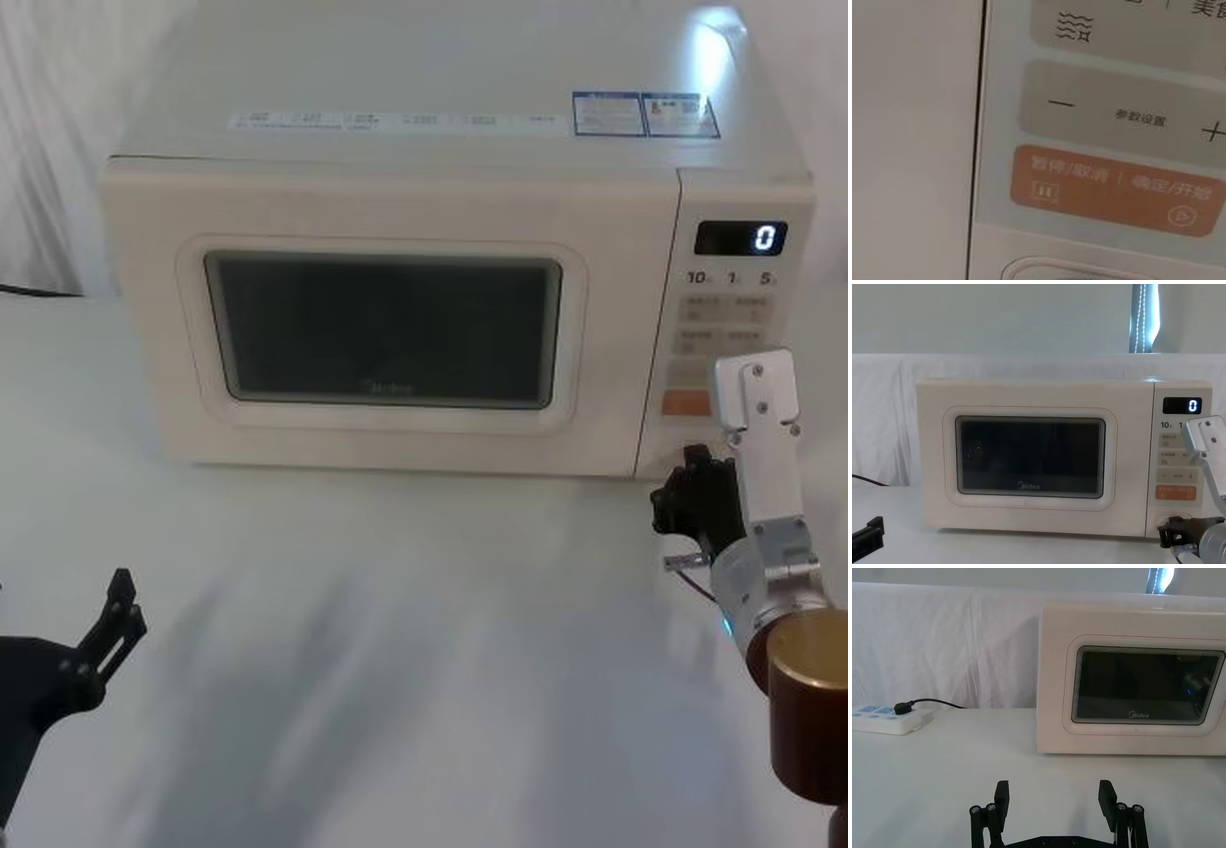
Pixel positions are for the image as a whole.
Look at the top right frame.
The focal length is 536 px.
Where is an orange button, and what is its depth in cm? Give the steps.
Location: (1116, 187)
Edges: (1013, 172), (1219, 211)
Size in the image = sqrt((1219 - 1013)^2 + (211 - 172)^2) = 210 px
Real size ≈ 5.8 cm
Depth = focal length * real size / size in the image = 536 * 5.8 / 210 = 14.8 cm
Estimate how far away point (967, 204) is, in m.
0.158
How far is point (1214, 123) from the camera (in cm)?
13.1
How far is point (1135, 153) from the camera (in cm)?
13.9
